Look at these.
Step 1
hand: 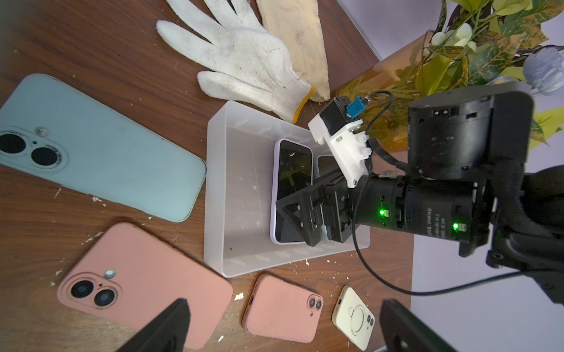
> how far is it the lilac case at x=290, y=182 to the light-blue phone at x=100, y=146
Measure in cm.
approximately 22.8 cm
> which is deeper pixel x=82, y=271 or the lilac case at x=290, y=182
the lilac case at x=290, y=182
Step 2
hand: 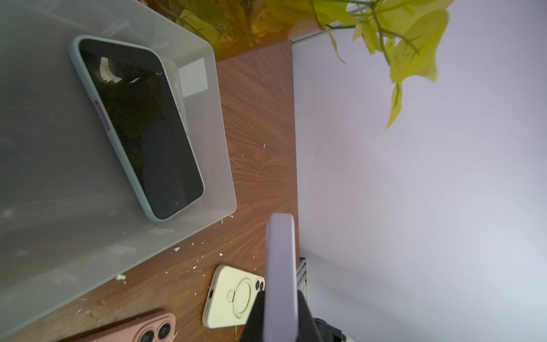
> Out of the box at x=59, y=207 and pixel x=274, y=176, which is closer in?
the box at x=59, y=207
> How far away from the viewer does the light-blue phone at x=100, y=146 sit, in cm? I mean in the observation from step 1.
approximately 18.1 cm
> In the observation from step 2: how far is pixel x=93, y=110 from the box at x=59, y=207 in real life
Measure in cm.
approximately 7.4 cm
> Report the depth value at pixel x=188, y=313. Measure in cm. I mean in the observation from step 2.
approximately 23.8 cm
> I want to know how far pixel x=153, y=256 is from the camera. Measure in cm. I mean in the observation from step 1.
approximately 20.7 cm
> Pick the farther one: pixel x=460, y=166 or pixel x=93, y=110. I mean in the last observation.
pixel x=460, y=166
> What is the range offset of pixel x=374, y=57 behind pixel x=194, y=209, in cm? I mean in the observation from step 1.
approximately 30.9 cm
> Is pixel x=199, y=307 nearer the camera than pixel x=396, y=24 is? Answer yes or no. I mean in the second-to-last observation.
yes
